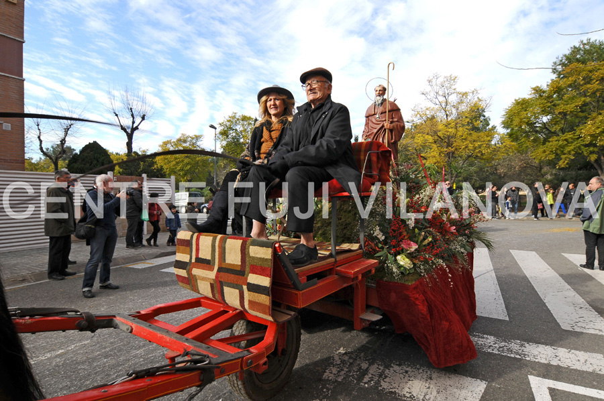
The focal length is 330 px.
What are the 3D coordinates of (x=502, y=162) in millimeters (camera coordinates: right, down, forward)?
(22337, -4214, 36781)

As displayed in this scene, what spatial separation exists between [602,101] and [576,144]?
386 cm

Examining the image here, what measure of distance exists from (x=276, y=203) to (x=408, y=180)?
175 cm

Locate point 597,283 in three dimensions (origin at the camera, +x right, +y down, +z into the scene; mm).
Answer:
(4986, 1398, 5582)

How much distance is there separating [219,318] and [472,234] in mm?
3200

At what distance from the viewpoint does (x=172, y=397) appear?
244cm

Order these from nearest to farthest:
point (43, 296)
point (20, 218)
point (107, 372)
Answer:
point (107, 372)
point (43, 296)
point (20, 218)

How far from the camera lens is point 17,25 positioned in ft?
45.8

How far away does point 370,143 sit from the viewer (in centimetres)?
318

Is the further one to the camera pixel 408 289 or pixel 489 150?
pixel 489 150

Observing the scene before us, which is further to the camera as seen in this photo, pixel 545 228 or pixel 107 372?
pixel 545 228

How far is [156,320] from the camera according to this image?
89.3 inches

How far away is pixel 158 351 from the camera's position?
10.5 ft

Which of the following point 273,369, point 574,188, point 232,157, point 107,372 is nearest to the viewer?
point 232,157

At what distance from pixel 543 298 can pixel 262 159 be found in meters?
4.59

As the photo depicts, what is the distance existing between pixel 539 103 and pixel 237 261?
1024 inches

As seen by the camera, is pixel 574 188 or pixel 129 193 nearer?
pixel 129 193

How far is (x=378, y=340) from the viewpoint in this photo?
3.38m

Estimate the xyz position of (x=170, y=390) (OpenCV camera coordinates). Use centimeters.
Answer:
(-54, 78, 135)

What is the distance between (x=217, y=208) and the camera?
3.14 metres

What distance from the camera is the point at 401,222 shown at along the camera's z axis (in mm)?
3207

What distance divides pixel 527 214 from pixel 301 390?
2340 cm

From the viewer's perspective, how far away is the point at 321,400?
2.37 meters
